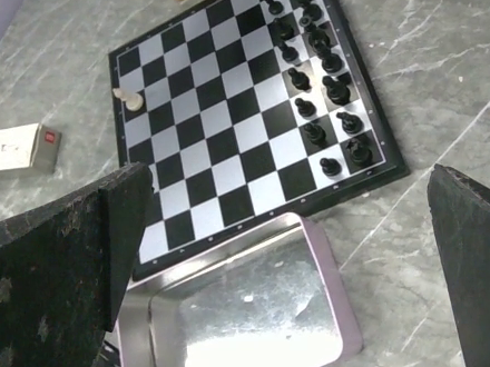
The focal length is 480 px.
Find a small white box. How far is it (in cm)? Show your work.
Location: (11, 149)
Opposite edges: (10, 128), (18, 178)
Size in the image = sqrt((18 - 10)**2 + (178 - 128)**2) = 51 px
Actual size ~ 6.0 cm
Distance = focal length * actual size / size in the image = 480 * 6.0 / 51 = 56.5 cm
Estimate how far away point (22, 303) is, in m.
0.084
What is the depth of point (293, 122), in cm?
45.4
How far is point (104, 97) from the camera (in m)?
0.590
